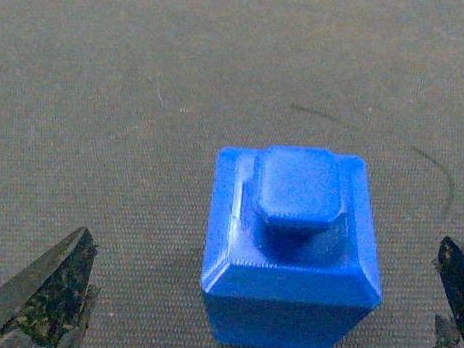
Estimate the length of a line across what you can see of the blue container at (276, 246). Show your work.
True size ≈ 4.3 cm
Opposite edges: (206, 241), (376, 255)
Size in the image = √((376 − 206)² + (255 − 241)²) = 171 px
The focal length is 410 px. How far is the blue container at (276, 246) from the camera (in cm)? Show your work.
Distance = focal length × true size / size in the image = 410 × 4.3 / 171 = 10.3 cm
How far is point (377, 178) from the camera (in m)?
0.210
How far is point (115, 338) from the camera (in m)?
0.161
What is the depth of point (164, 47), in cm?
27.8
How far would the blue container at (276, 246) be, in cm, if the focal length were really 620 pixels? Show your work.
Distance = focal length × true size / size in the image = 620 × 4.3 / 171 = 15.6 cm
